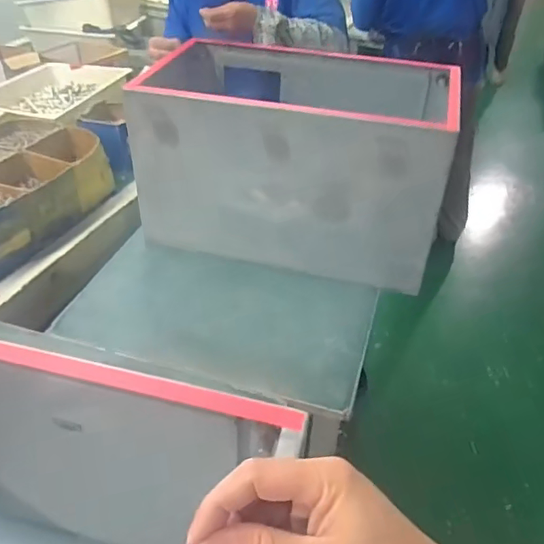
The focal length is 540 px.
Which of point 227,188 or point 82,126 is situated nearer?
point 227,188

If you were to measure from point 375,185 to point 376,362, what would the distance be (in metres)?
1.07

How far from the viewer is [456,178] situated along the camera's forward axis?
206.9 centimetres

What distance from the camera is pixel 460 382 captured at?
179.9cm

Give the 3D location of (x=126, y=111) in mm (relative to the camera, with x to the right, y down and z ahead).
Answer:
(-246, -271, 916)

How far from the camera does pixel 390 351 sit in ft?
6.03

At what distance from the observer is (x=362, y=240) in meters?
0.93

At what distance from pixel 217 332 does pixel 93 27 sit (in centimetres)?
139.6

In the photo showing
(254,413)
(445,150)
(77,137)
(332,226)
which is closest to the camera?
(254,413)

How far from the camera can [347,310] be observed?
924 millimetres

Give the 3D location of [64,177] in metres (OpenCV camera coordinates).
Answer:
(-0.397, -0.180, 1.034)

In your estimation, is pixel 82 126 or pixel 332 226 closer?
pixel 332 226

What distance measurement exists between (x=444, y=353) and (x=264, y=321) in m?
1.06

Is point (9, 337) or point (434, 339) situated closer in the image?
point (9, 337)

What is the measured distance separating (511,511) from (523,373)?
20.72 inches

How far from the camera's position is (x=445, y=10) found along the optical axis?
5.400 ft

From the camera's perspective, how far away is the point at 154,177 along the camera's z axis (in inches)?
38.30

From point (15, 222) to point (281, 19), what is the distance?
0.65 metres

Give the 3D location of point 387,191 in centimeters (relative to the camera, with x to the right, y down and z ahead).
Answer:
(18.6, -12.9, 86.8)

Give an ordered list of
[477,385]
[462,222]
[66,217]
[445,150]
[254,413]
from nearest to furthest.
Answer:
[254,413]
[445,150]
[66,217]
[477,385]
[462,222]

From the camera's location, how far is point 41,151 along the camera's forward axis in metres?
1.14

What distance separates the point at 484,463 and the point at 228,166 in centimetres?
112.0

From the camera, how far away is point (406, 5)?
5.579ft
